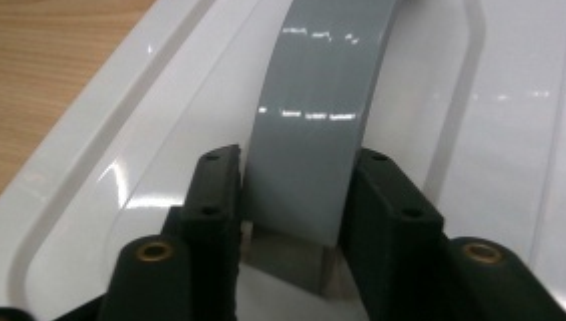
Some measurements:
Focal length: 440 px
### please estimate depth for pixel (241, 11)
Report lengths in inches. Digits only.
6.7

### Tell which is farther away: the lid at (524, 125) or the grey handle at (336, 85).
lid

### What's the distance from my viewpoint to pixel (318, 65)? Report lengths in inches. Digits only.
3.5

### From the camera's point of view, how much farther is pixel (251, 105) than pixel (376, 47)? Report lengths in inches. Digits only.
2.2

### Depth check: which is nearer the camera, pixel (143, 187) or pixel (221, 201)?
pixel (221, 201)

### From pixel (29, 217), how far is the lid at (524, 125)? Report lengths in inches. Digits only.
5.8

